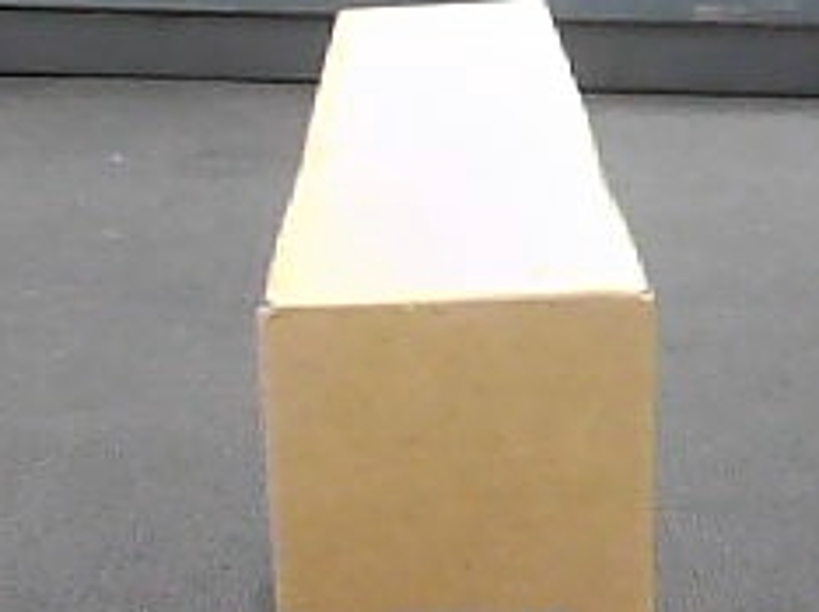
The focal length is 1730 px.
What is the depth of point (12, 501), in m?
0.51
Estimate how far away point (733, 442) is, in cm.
54.5
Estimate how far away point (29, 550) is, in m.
0.48
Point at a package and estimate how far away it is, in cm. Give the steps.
Location: (460, 396)
Endpoints: (260, 396), (656, 392)
Span in the image = √((656 - 260)² + (396 - 392)²) = 396 px
Physical span ≈ 5.4 cm
Depth = focal length · physical span / span in the image = 1730 · 5.4 / 396 = 23.6 cm
